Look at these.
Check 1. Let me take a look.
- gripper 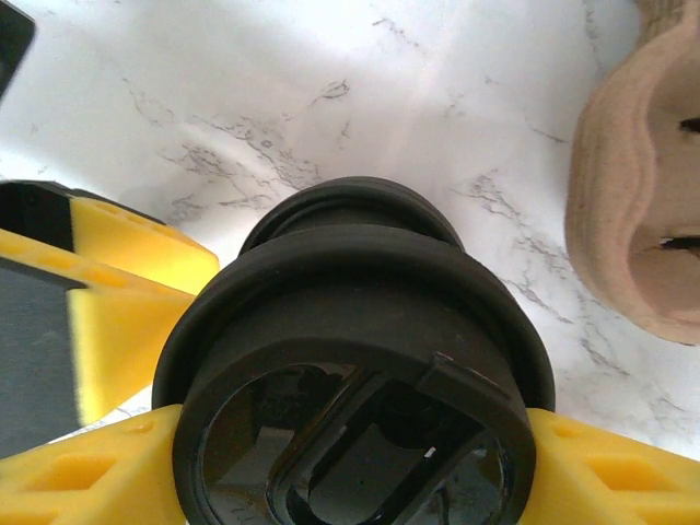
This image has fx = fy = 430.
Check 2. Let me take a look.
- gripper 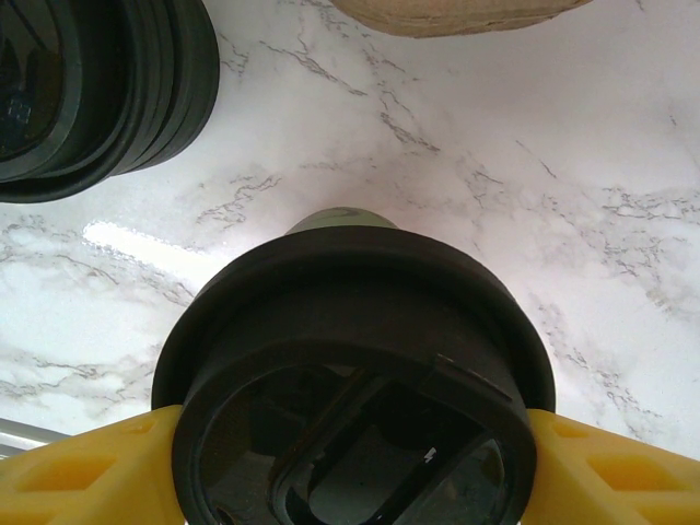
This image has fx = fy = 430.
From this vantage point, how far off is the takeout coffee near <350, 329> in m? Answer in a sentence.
The takeout coffee near <350, 329> lies at roughly 0.068 m from the camera.
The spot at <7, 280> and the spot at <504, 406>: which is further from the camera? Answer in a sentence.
Between the spot at <7, 280> and the spot at <504, 406>, the more distant from the lens is the spot at <7, 280>.
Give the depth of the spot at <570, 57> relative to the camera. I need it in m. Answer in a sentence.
The range from the camera to the spot at <570, 57> is 0.175 m.
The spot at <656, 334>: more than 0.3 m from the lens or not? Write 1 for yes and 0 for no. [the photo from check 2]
0
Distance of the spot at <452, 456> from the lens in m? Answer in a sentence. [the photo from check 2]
In camera coordinates, the spot at <452, 456> has a depth of 0.076 m.
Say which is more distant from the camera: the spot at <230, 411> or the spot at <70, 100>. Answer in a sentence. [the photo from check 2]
Given the spot at <230, 411> and the spot at <70, 100>, the farther one from the lens is the spot at <70, 100>.
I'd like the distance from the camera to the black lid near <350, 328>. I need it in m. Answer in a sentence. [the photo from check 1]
In camera coordinates, the black lid near <350, 328> has a depth of 0.068 m.
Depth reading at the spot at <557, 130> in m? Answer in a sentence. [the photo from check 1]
The distance from the camera to the spot at <557, 130> comes out to 0.200 m.
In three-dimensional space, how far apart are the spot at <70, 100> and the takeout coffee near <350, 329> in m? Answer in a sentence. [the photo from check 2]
The vector from the spot at <70, 100> to the takeout coffee near <350, 329> has a length of 0.091 m.
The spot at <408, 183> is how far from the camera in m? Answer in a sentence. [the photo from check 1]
From where the picture was taken, the spot at <408, 183> is about 0.216 m away.
